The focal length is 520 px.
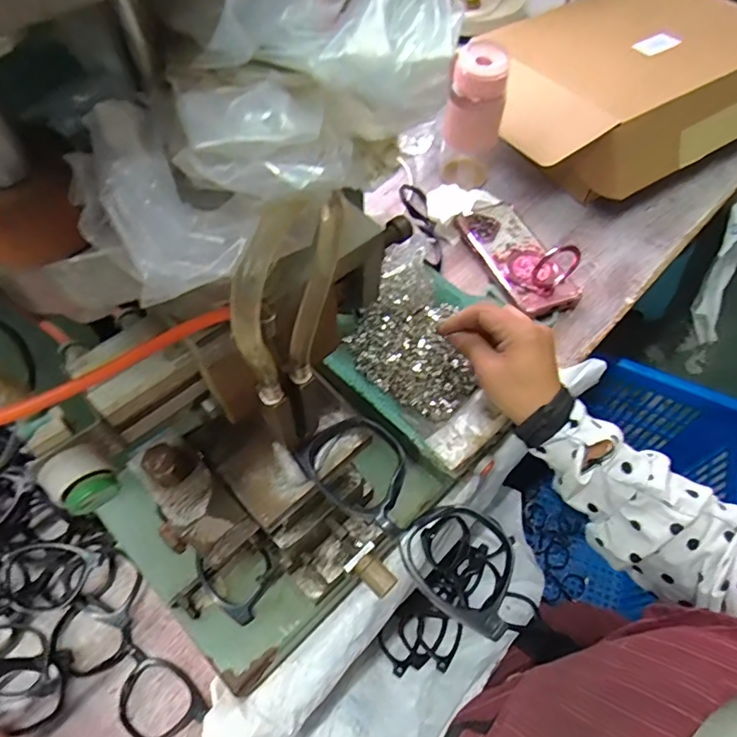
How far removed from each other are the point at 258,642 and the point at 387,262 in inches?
12.94

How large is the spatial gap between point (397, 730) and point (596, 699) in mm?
283

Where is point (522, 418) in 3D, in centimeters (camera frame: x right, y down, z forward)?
(11.8, 3.9, 39.3)

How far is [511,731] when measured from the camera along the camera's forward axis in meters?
0.299

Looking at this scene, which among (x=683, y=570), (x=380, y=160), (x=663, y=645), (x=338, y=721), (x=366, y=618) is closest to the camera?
(x=380, y=160)

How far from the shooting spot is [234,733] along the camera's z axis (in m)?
0.363

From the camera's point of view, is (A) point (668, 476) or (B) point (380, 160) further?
(A) point (668, 476)

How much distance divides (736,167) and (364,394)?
0.681m

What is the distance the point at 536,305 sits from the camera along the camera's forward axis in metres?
0.563

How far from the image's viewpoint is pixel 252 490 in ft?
0.924

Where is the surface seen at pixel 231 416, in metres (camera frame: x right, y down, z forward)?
(-0.061, 0.022, 0.238)

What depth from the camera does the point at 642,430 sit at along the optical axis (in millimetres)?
1079

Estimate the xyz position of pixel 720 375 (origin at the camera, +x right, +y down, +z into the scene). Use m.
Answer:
(0.991, 0.019, 1.435)

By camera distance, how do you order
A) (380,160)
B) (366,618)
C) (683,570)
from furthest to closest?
(366,618), (683,570), (380,160)

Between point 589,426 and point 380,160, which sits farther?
point 589,426

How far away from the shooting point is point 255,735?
36.8 cm

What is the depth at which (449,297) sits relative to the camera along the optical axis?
50.6cm

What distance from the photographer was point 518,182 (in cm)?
68.7

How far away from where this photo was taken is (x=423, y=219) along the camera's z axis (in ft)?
2.085

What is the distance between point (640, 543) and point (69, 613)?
428mm

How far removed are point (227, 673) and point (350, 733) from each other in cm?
17.0

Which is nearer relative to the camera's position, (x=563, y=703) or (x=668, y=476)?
(x=563, y=703)

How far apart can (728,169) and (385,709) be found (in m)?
0.818
